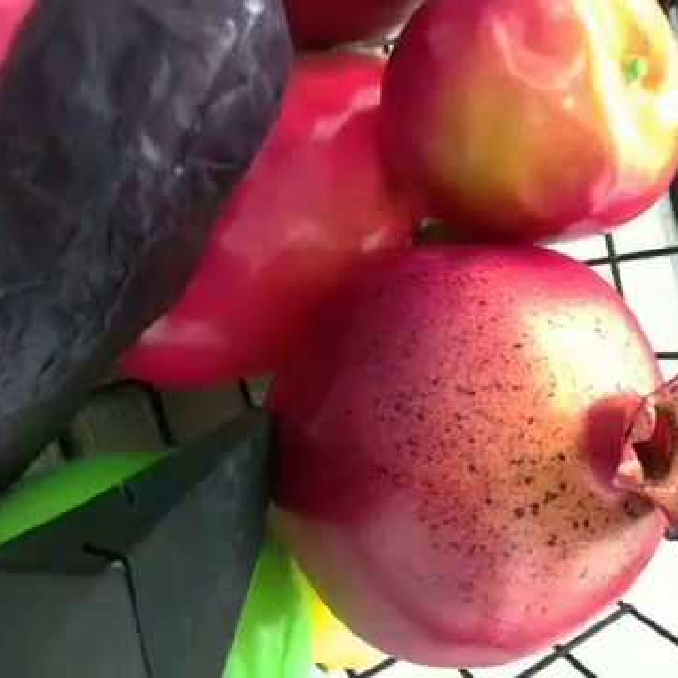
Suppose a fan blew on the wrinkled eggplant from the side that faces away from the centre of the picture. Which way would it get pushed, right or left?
right
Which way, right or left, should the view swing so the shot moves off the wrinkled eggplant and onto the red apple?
right
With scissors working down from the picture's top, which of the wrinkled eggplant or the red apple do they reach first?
the red apple
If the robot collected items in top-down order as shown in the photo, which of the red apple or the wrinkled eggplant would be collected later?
the wrinkled eggplant
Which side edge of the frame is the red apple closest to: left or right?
right
